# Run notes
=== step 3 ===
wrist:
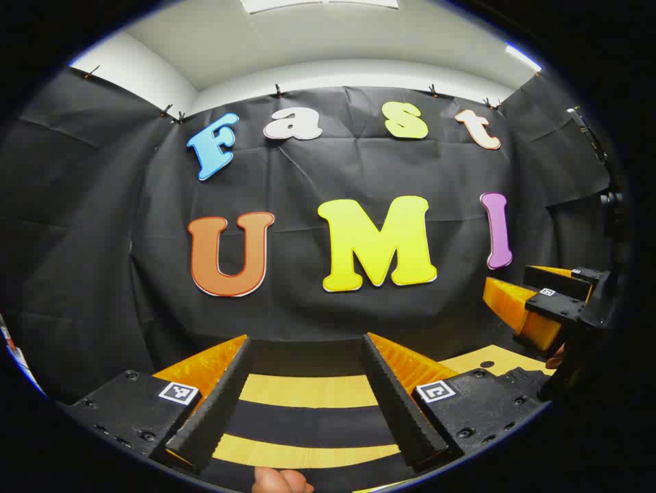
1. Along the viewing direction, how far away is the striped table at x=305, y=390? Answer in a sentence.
It's 50.5 cm away.
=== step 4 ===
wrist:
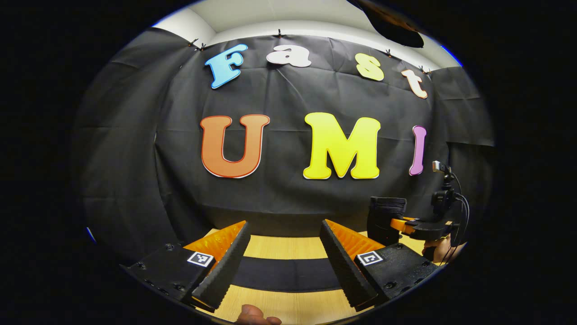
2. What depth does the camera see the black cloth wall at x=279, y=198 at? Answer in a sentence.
I'd estimate 54.0 cm.
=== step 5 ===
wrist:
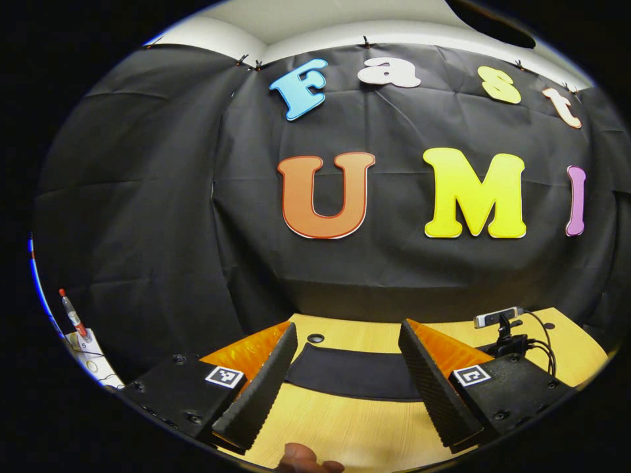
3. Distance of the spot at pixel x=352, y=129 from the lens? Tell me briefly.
53.2 cm.
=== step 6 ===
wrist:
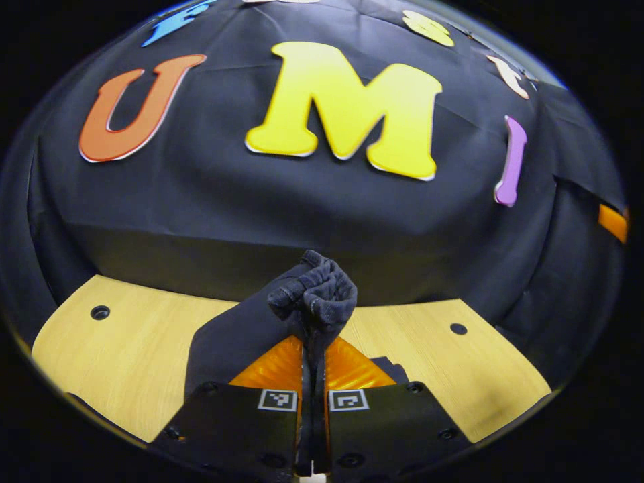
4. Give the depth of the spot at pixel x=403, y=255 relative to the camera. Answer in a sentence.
I'd estimate 40.4 cm.
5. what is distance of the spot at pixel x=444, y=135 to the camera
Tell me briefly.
31.2 cm or so.
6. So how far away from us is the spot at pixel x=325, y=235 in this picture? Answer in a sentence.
I'd estimate 35.7 cm.
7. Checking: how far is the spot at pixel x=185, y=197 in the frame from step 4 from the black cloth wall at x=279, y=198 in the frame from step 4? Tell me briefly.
43.1 cm or so.
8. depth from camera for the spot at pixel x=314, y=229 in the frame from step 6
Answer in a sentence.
The spot at pixel x=314, y=229 in the frame from step 6 sits about 34.9 cm away.
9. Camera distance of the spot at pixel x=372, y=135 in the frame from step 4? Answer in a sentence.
That's 51.9 cm.
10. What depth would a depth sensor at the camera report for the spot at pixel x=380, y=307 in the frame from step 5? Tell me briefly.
About 60.0 cm from the camera.
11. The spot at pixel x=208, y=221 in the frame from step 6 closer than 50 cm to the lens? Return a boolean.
true
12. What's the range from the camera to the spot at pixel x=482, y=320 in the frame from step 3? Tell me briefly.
Somewhere near 57.7 cm.
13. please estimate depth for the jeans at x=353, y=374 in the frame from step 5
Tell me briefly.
36.9 cm, roughly.
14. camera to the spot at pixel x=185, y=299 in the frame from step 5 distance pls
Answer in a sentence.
I'd estimate 55.1 cm.
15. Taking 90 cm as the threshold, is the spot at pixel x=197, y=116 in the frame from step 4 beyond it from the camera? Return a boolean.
false
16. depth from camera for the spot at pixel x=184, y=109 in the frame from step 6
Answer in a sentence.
The depth is 22.2 cm.
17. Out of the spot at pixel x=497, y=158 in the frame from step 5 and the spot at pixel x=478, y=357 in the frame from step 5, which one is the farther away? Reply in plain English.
The spot at pixel x=497, y=158 in the frame from step 5, I'd say.
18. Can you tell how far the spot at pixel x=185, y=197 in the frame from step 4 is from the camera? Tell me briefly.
About 52.1 cm.
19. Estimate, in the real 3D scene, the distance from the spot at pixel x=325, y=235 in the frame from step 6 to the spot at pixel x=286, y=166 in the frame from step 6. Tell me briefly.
Somewhere around 14.1 cm.
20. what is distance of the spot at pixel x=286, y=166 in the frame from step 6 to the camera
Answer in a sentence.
I'd estimate 30.1 cm.
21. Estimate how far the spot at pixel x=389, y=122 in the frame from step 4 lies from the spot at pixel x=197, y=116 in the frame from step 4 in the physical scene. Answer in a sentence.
The distance is about 84.2 cm.
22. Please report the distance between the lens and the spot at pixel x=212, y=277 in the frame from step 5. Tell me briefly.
Somewhere near 63.3 cm.
